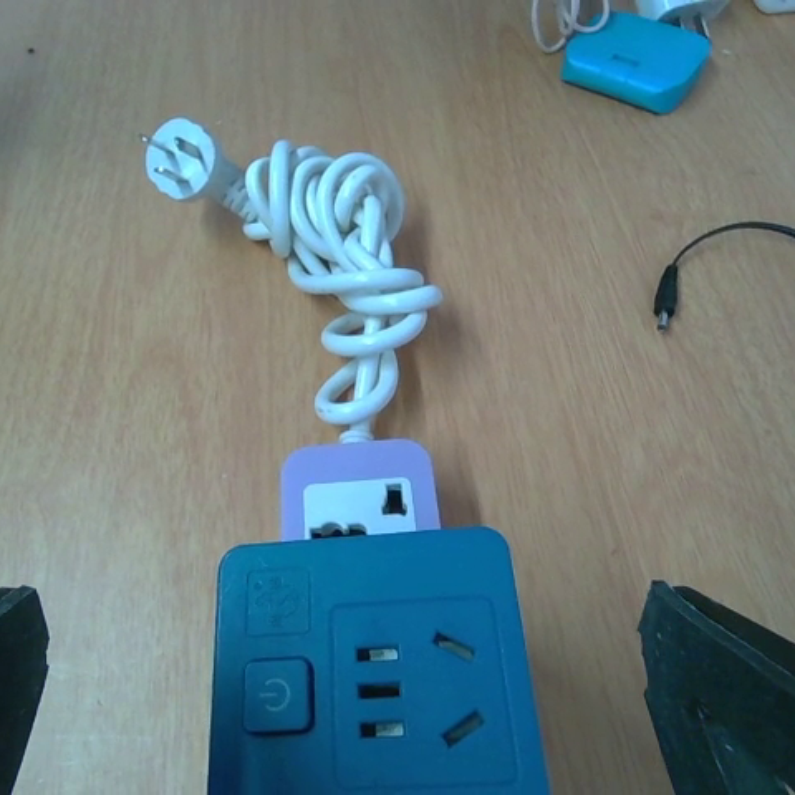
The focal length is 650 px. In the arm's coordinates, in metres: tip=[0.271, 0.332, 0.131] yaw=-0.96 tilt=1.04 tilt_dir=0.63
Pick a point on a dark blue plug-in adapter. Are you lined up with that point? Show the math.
Dark blue plug-in adapter: at (371, 671)
Spot straight below the gripper: (345, 664)
Offset right in the image ≈ 0.004 m
Offset up in the image ≈ -0.001 m
Image right, in the arm's axes = (cos(yaw), sin(yaw)) = (cos(-0.96), sin(-0.96)) = (0.574, -0.819)
Image up, in the arm's axes = (-sin(yaw), cos(yaw)) = (0.819, 0.574)
Move = offset right · image right + offset up · image up = 0.004 · (0.574, -0.819) + (-0.001) · (0.819, 0.574) = (0.001, -0.004) m
New position = tip + move = (0.271, 0.332) + (0.001, -0.004) = (0.272, 0.328) m
Distance to move = √(0.001² + (-0.004)²) = 0.004 m
Lined up (within 0.02 m)? 0.004 < 0.02, so yes
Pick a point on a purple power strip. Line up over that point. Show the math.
Purple power strip: at (380, 459)
Spot straight below the gripper: (345, 664)
Offset right in the image ≈ 0.010 m
Offset up in the image ≈ 0.074 m
Image right, in the arm's axes = (cos(yaw), sin(yaw)) = (cos(-0.96), sin(-0.96)) = (0.574, -0.819)
Image up, in the arm's axes = (-sin(yaw), cos(yaw)) = (0.819, 0.574)
Move = offset right · image right + offset up · image up = 0.010 · (0.574, -0.819) + 0.074 · (0.819, 0.574) = (0.066, 0.034) m
New position = tip + move = (0.271, 0.332) + (0.066, 0.034) = (0.337, 0.366) m
Distance to move = √(0.066² + 0.034²) = 0.074 m
Lined up before the move (within 0.02 m)? 0.074 ≥ 0.02, so no
